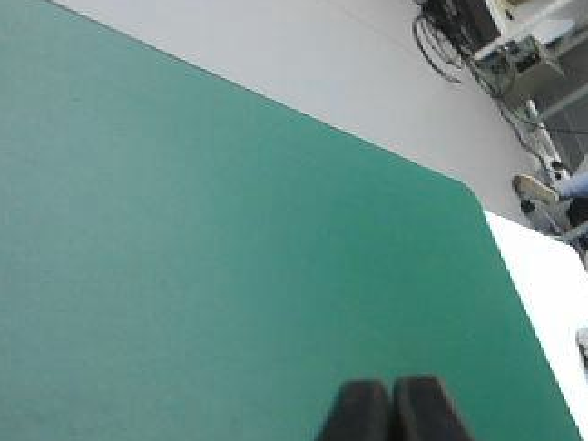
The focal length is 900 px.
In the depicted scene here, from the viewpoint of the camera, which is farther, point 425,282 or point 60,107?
point 425,282

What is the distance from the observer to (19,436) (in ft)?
1.390

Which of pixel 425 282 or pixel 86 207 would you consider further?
pixel 425 282

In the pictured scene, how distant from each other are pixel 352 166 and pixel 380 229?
0.229ft

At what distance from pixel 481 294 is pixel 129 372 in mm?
527

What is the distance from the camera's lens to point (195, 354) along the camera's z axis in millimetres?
541

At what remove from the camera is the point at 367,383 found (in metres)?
0.115

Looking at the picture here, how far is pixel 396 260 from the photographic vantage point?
819 mm

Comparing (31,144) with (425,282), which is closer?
(31,144)

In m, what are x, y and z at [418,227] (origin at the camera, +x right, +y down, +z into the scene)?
(0.125, 0.007, 0.896)

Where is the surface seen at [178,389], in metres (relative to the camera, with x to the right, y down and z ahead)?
(-0.064, 0.095, 0.516)

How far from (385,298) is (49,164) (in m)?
0.331

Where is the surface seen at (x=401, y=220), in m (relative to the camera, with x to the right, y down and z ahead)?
(0.106, 0.000, 0.871)

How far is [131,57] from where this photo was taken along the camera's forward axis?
649 mm

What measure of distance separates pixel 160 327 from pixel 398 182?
1.449 feet

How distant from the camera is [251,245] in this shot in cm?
64.5

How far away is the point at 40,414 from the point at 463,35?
3.598 metres

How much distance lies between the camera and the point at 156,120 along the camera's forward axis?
2.075ft

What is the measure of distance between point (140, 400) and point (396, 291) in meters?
0.344

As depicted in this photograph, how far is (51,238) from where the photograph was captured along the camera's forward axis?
0.501 m

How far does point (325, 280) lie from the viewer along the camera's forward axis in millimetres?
700
